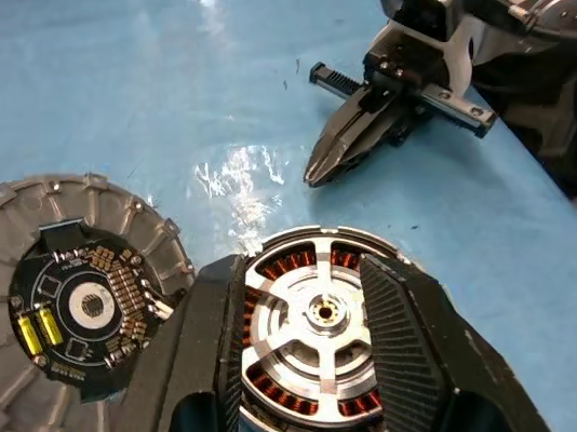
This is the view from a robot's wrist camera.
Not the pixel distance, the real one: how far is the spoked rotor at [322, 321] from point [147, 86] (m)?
It's about 0.257 meters.
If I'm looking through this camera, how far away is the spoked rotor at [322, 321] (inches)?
Maybe 6.7 inches.
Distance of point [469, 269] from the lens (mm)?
The depth is 216 millimeters.
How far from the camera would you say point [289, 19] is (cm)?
Looks like 38.9 centimeters.
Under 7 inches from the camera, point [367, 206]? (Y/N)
N
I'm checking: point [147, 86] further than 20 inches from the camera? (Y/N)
N
